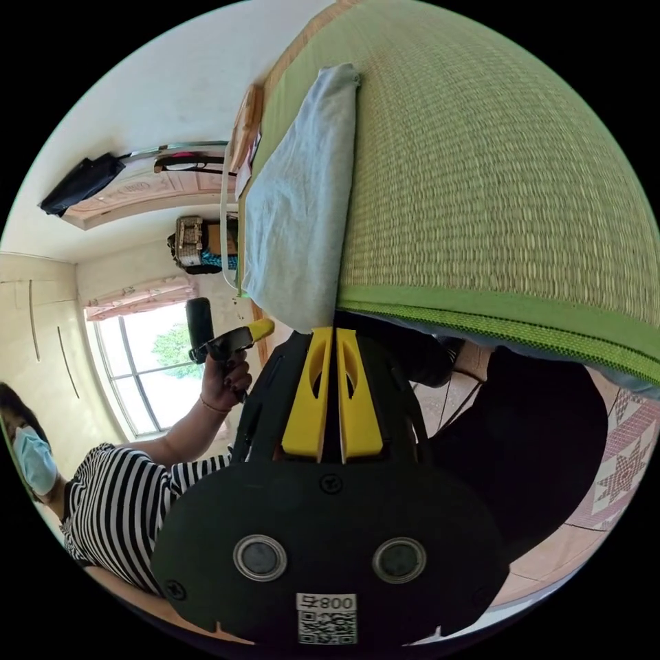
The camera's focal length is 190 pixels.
Q: Distance from the spot at pixel column 456, row 256 to the spot at pixel column 436, row 202? [inches] Answer in a sentence.
A: It's about 1.3 inches.
Q: How far is the spot at pixel column 472, row 318 from the spot at pixel column 430, row 192? [inches] Answer in a sentence.
A: I get 2.8 inches.
Q: Of the spot at pixel column 430, row 192 and the spot at pixel column 350, row 198, which lies nearer to the camera? Answer in a sentence.
A: The spot at pixel column 430, row 192 is the nearer one.
Q: Depth reading at the spot at pixel column 472, row 318? [inches] Answer in a sentence.
A: It's 3.0 inches away.
Q: I want the one farther from the camera, the spot at pixel column 436, row 202 or the spot at pixel column 185, row 280. Answer in a sentence.
A: That's the spot at pixel column 185, row 280.
Q: Camera distance of the spot at pixel column 435, row 300? [inches] Tell me briefly.
A: Roughly 3.6 inches.
Q: what's the real distance the spot at pixel column 185, row 280 to the spot at pixel column 435, row 300
[inches] Tell me briefly.
A: About 104.7 inches.
